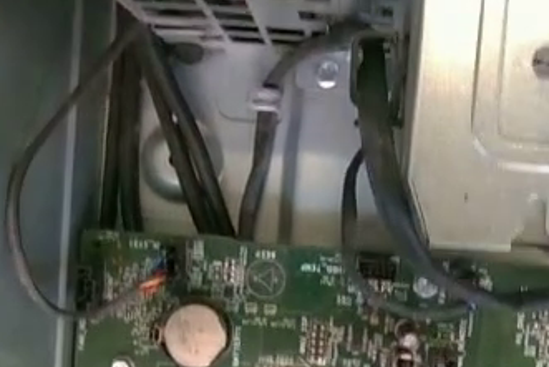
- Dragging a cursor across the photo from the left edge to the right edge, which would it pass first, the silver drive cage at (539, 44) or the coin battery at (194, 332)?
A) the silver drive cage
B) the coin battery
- B) the coin battery
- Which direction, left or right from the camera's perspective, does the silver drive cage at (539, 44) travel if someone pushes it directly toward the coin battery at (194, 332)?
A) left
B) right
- A) left
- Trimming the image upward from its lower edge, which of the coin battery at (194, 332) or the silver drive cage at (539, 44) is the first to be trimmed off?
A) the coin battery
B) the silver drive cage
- A) the coin battery
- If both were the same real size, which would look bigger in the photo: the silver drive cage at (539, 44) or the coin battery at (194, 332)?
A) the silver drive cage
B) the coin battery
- A) the silver drive cage
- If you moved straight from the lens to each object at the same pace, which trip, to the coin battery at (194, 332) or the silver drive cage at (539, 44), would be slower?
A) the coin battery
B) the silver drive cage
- A) the coin battery
